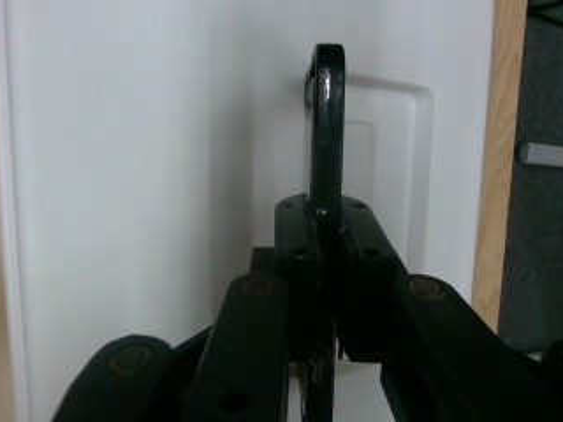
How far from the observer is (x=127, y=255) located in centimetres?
17.9

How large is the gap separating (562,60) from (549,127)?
0.22 metres

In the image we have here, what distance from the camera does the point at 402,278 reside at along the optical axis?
0.08 meters

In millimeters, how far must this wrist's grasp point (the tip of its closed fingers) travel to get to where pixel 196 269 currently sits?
94

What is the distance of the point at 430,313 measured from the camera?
0.216 feet

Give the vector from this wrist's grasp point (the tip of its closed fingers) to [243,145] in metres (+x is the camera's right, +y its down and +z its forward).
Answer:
(-0.027, -0.040, 0.073)

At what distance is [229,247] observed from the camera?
19.2cm

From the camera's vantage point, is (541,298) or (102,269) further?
(541,298)

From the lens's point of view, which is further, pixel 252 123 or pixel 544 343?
pixel 544 343

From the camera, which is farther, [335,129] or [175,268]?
[175,268]

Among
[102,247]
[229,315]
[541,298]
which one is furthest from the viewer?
[541,298]

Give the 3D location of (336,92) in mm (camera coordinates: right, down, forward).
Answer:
(13, -27, 87)

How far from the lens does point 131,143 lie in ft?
0.56

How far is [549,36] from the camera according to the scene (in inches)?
47.42

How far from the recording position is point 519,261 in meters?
1.29

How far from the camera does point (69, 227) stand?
169 mm

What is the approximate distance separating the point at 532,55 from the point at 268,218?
135.9 cm

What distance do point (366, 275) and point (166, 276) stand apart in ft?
0.43

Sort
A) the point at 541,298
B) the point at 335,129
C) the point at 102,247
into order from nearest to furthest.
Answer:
the point at 335,129, the point at 102,247, the point at 541,298

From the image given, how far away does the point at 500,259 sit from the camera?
0.39 metres

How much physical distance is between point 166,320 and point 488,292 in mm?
337

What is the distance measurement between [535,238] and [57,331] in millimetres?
1499

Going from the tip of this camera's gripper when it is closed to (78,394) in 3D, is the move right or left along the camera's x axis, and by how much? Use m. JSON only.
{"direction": "left", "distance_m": 0.037}

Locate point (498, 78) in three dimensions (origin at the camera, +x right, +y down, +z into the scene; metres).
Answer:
(0.203, -0.124, 0.355)

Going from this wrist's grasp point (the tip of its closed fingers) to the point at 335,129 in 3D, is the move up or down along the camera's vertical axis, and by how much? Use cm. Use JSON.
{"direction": "up", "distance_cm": 2.7}

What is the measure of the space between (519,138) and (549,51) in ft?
0.96

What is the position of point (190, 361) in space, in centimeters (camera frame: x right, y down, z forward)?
(-1.6, 2.7, 6.9)
